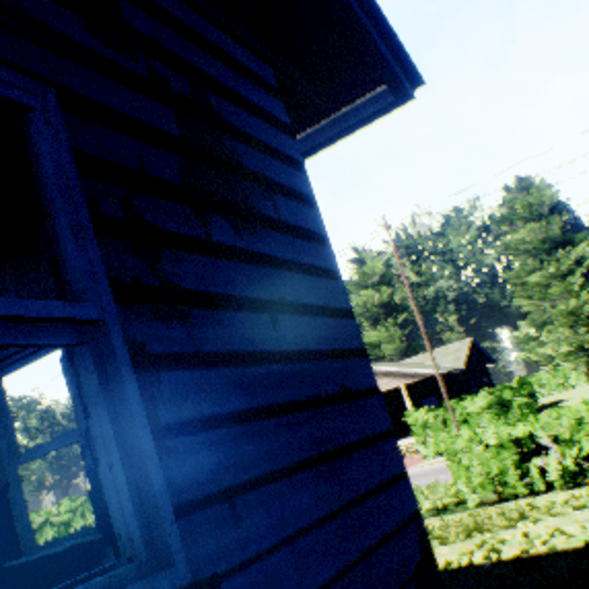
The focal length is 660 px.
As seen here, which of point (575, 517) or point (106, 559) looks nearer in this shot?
point (106, 559)

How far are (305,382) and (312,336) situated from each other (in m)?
0.31

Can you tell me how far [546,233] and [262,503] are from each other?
3456 inches

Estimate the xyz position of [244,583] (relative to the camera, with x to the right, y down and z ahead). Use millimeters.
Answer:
(-163, 930, 2012)

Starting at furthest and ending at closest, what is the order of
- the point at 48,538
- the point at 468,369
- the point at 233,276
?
the point at 468,369 → the point at 48,538 → the point at 233,276

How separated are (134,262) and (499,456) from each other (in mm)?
15319

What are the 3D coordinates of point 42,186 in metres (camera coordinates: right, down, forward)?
(-0.81, -0.34, 2.06)

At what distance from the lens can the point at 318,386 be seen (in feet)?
10.1

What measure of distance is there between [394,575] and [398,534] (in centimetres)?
25

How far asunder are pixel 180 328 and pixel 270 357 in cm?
60

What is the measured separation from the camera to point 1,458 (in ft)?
16.1

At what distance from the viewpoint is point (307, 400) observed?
291 centimetres

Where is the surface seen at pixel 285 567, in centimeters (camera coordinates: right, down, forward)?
(-4, 97, 225)

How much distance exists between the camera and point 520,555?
7.56m

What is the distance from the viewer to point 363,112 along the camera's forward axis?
5.05 m

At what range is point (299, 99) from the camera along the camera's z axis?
4.75m

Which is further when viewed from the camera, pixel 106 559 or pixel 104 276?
pixel 106 559

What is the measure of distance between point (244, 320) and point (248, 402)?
376 mm

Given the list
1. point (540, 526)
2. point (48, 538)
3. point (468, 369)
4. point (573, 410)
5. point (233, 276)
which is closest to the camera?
point (233, 276)

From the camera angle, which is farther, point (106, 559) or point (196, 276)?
point (106, 559)

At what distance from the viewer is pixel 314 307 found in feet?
11.1

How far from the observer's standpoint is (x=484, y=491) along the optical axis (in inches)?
625

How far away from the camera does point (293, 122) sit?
503cm
